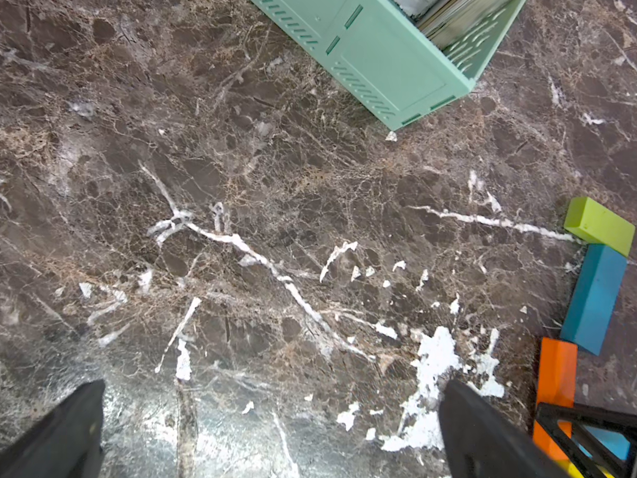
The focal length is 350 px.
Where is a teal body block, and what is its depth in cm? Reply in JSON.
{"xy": [595, 295], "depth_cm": 31.3}
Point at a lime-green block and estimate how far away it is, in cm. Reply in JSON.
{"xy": [595, 223], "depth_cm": 31.8}
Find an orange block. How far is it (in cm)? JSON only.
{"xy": [557, 360], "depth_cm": 30.2}
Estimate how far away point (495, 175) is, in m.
0.32
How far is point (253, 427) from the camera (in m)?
0.26
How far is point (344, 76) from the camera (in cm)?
28.1
